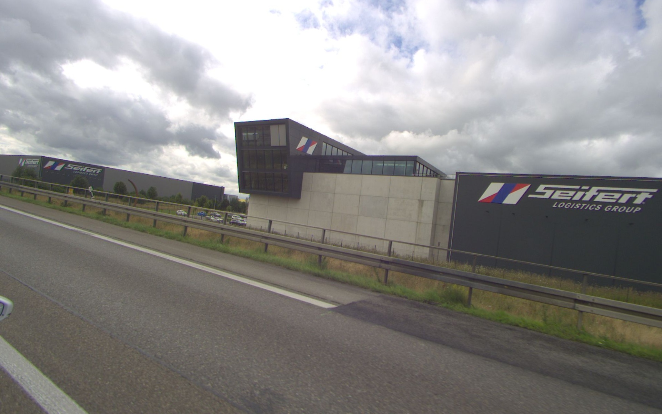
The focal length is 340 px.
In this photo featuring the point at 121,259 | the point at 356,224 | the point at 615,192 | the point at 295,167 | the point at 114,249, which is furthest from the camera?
the point at 295,167

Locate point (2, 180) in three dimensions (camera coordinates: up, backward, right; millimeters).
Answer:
(2332, -22953, -22268)

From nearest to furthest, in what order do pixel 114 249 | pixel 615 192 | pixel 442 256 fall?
pixel 114 249, pixel 615 192, pixel 442 256

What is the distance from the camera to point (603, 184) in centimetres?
4812

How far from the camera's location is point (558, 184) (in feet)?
167

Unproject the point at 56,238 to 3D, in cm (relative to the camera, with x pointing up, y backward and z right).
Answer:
(-54, -845, -686)

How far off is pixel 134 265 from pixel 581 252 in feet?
191

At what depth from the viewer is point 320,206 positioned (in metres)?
74.4

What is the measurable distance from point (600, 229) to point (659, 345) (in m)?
38.1

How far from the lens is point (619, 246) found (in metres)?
46.7

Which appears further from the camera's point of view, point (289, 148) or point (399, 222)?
point (289, 148)

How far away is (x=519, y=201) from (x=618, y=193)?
12065 mm

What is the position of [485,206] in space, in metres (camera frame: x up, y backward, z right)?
(1.55, -56.37, 25.33)

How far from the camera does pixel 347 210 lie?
70.6 meters

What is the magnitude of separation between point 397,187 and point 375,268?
57742mm

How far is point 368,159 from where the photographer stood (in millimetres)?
75062

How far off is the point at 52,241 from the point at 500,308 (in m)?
22.2

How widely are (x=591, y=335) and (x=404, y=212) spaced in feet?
159

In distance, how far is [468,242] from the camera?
57.4 m

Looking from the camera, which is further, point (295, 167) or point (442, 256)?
point (295, 167)

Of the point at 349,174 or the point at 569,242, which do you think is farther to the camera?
the point at 349,174

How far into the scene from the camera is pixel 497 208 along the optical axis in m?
55.3

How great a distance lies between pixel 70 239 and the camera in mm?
8703
